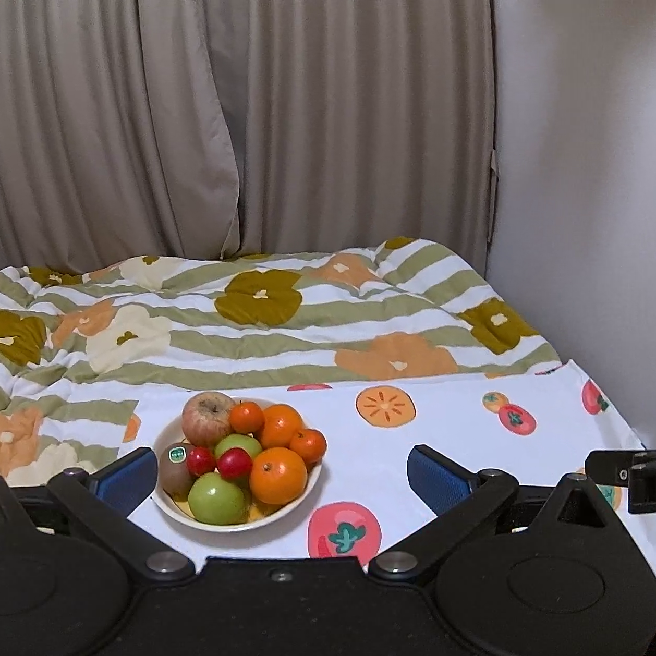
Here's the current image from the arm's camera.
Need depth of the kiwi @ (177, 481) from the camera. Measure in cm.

Maybe 38.7 centimetres.

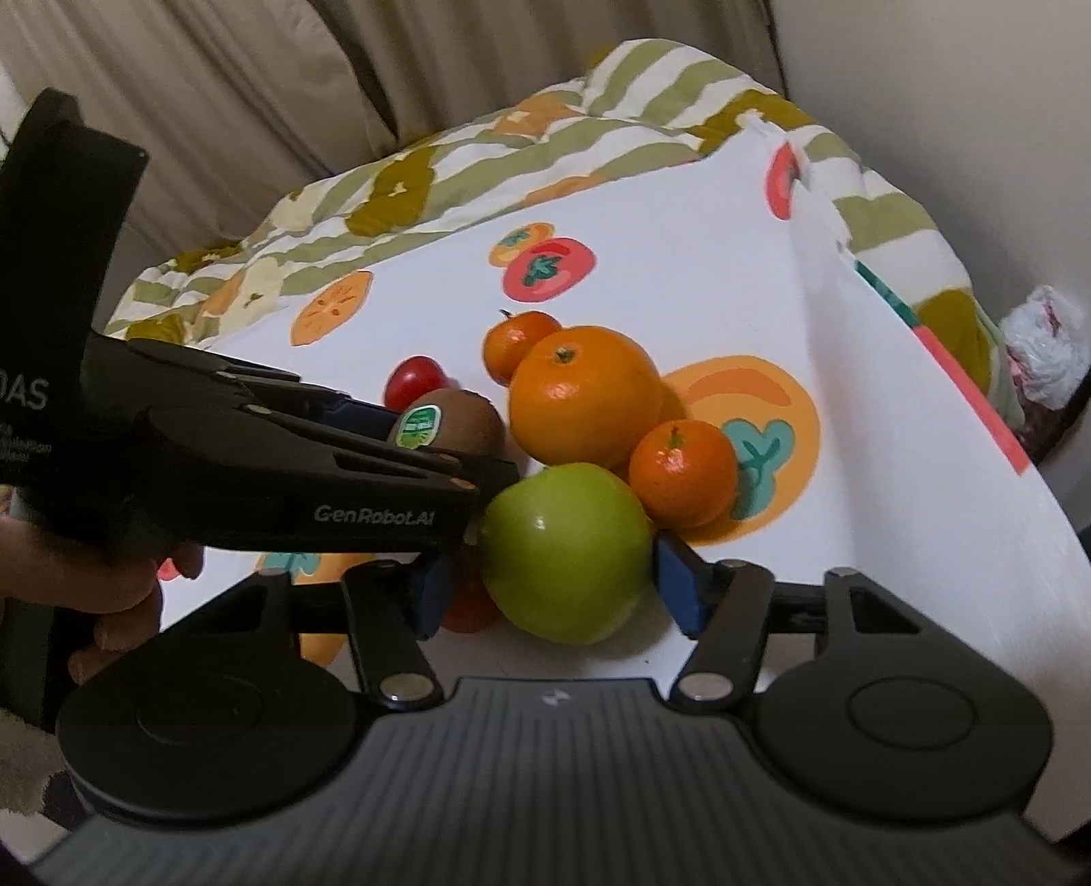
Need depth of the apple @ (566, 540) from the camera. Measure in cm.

Maybe 11.9 centimetres.

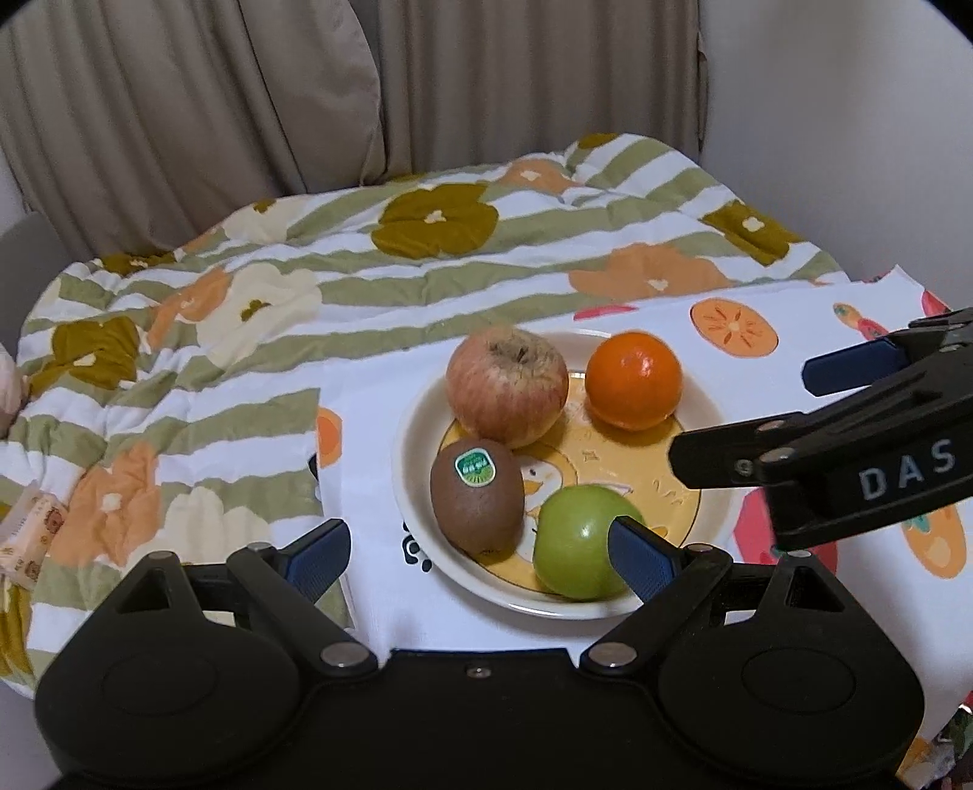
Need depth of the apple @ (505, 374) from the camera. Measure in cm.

Maybe 23.4 centimetres.

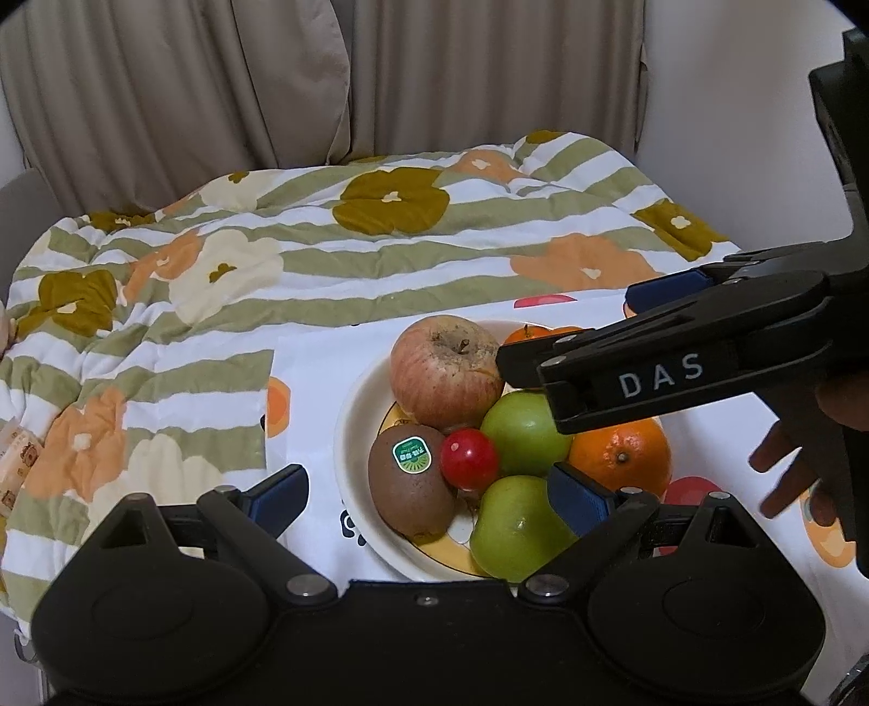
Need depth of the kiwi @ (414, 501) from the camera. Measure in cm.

Maybe 19.6 centimetres.

